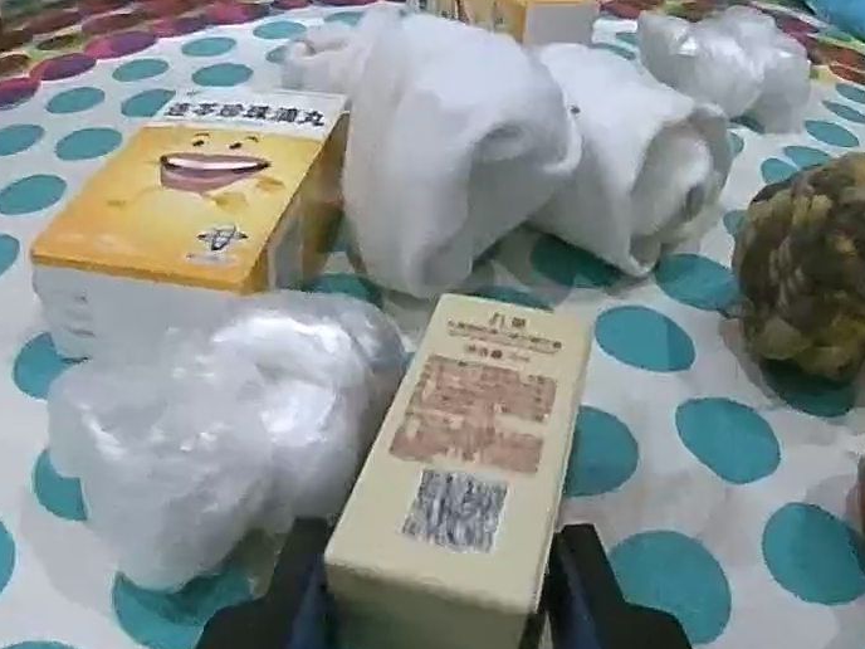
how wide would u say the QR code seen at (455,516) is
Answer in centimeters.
1.2 centimeters
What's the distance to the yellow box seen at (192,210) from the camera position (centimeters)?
15.9 centimeters
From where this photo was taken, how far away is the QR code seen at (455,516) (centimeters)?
10.4 centimeters
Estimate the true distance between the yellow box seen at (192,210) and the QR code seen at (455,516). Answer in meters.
0.093 meters
